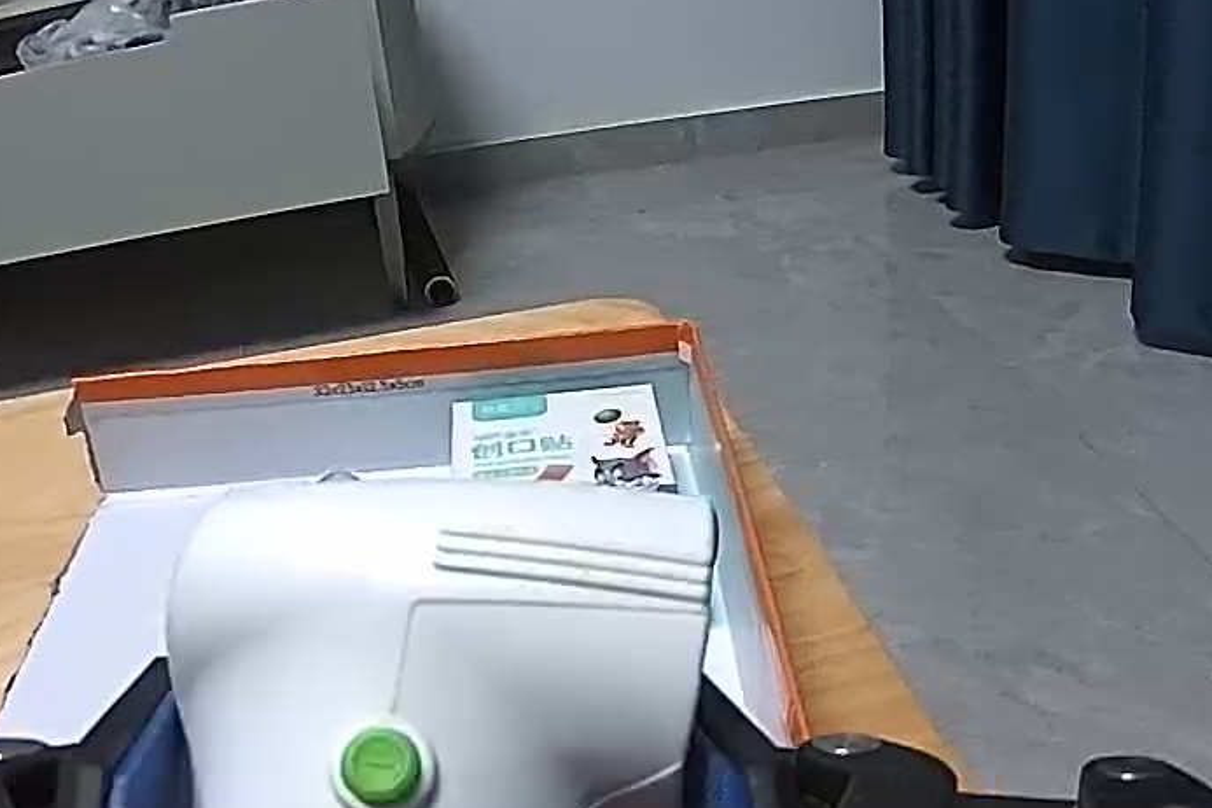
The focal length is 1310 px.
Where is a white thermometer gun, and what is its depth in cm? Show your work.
Position in the image: (436, 710)
Opposite edges: (188, 764), (682, 764)
Span in pixels = 682 − 188 = 494 px
Actual span ≈ 4.3 cm
Distance = focal length × actual span / span in pixels = 1310 × 4.3 / 494 = 11.4 cm
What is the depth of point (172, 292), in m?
1.70
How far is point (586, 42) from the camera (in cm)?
182.3
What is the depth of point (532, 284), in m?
1.60
